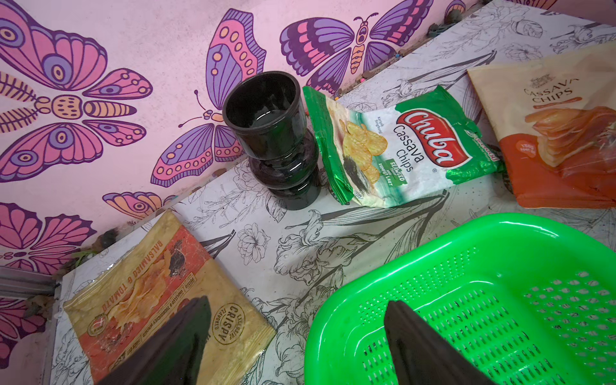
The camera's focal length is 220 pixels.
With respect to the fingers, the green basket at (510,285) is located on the right.
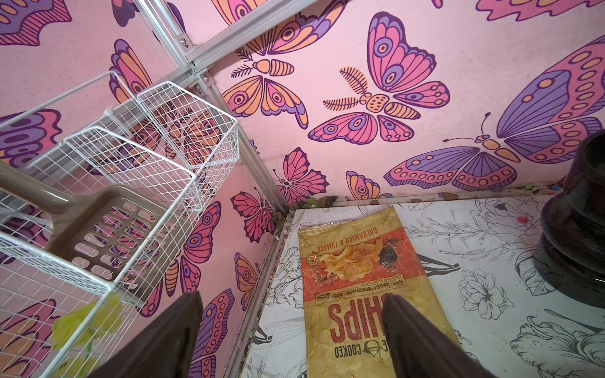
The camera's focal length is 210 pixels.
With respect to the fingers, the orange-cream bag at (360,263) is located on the right.
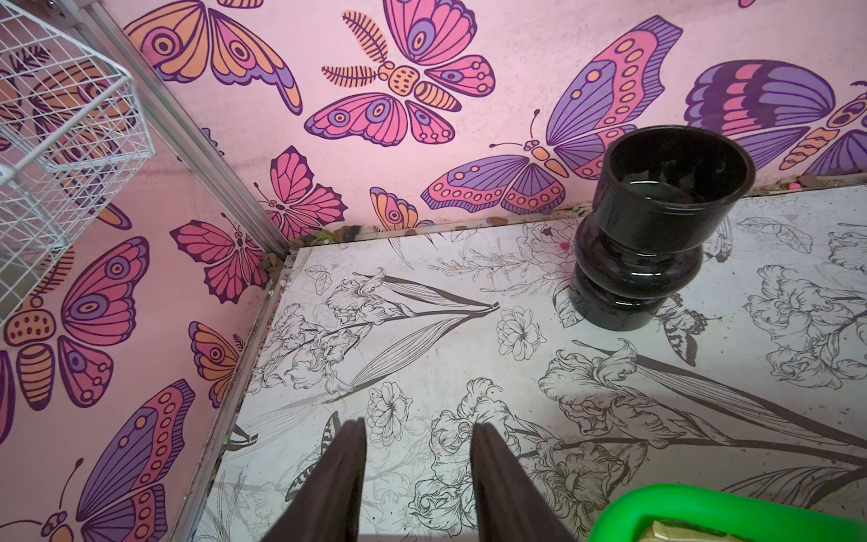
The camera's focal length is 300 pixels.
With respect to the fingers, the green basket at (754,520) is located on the right.
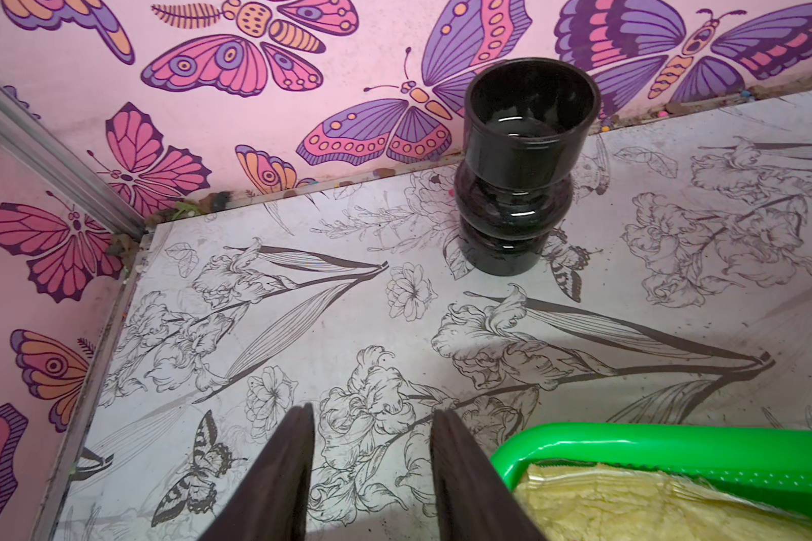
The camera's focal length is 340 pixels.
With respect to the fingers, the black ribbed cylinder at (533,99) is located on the right.
